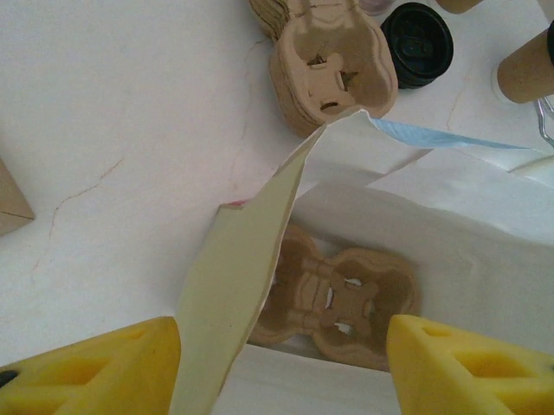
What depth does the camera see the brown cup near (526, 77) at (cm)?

Seen from the camera, the brown cup near (526, 77) lies at a depth of 42.0 cm.

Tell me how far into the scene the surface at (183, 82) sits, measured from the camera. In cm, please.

The depth of the surface at (183, 82) is 33.8 cm.

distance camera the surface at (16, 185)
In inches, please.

Measured from the camera, the surface at (16, 185) is 11.2 in away.

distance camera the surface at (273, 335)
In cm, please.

The distance from the camera to the surface at (273, 335) is 29.3 cm.

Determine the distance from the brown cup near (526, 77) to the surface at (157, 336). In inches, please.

A string stretched from the brown cup near (526, 77) to the surface at (157, 336) would measure 20.4 in.

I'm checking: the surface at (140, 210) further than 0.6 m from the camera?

no

